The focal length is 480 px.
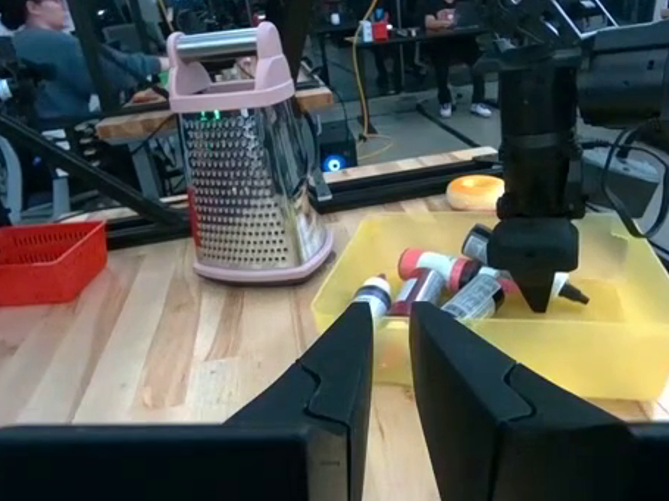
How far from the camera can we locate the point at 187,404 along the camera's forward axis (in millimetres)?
382

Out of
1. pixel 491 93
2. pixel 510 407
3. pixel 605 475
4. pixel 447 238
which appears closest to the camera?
pixel 605 475

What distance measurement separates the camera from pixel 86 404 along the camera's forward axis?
39.7 cm

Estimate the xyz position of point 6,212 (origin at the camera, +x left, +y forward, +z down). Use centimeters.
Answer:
(42.2, 63.6, -4.9)

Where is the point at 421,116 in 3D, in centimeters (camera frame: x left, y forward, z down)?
(-76.4, 418.8, -117.2)

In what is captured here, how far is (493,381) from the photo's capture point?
0.07 m

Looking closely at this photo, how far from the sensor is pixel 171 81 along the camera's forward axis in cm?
46.6

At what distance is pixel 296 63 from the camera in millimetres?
545

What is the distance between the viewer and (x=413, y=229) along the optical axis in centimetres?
49.2

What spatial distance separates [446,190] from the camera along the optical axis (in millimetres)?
702

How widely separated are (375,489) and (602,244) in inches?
12.06

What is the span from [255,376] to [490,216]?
262 millimetres

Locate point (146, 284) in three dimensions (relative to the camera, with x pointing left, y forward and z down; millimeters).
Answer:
(218, 569, 39)

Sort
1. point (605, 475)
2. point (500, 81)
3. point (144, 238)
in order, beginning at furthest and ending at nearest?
1. point (144, 238)
2. point (500, 81)
3. point (605, 475)

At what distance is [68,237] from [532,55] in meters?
0.56

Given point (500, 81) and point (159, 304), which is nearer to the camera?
point (500, 81)

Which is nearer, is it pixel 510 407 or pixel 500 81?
pixel 510 407

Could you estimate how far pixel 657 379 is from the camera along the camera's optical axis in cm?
31.4

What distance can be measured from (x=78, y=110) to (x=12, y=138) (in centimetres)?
141.4

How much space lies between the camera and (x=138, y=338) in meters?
0.47

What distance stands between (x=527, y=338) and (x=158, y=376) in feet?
0.99

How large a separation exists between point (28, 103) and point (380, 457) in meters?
1.79

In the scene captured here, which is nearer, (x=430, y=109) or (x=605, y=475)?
(x=605, y=475)
